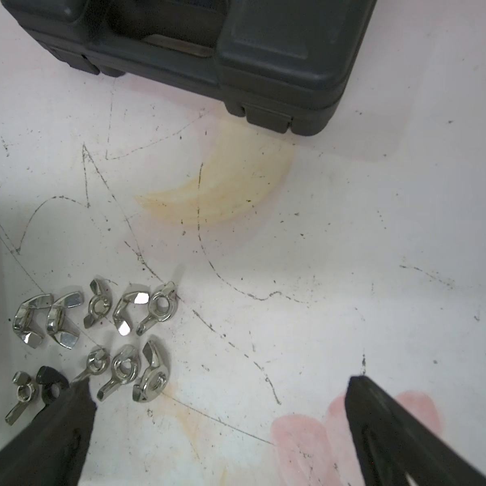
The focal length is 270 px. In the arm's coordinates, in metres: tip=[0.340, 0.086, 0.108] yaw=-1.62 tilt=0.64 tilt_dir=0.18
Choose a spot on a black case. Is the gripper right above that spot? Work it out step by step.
Black case: pixel (261, 54)
Where the gripper would land: (242, 340)
Gap right in the image ~ 0.017 m
Gap up in the image ~ 0.142 m
Image right, in the arm's axes = (cos(yaw), sin(yaw)) = (cos(-1.62), sin(-1.62)) = (-0.049, -0.999)
Image up, in the arm's axes = (-sin(yaw), cos(yaw)) = (0.999, -0.049)
Move = gap right * image right + gap up * image up = 0.017 * (-0.049, -0.999) + 0.142 * (0.999, -0.049) = (0.141, -0.024) m
Target = tip + move = (0.340, 0.086) + (0.141, -0.024) = (0.481, 0.062) m
Distance to move = sqrt(0.141**2 + (-0.024)**2) = 0.143 m
Lined up (within 0.02 m)? 0.143 >= 0.02, so no
